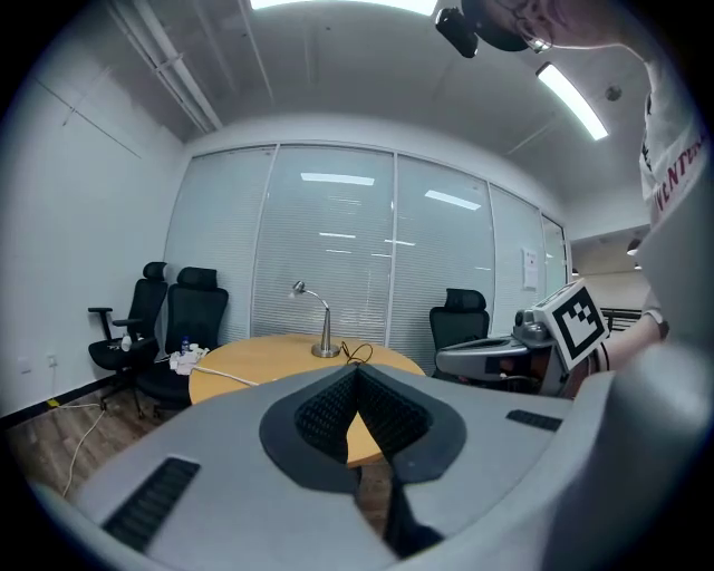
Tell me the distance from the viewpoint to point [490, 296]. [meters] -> 1.398 m.
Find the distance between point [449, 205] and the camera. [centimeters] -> 138.7 cm.
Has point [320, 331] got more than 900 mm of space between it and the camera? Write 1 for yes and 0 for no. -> 1
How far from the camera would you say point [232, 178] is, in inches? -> 47.9 in.
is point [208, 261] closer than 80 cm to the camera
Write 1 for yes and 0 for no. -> 0
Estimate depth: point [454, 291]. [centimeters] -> 114.3 cm.
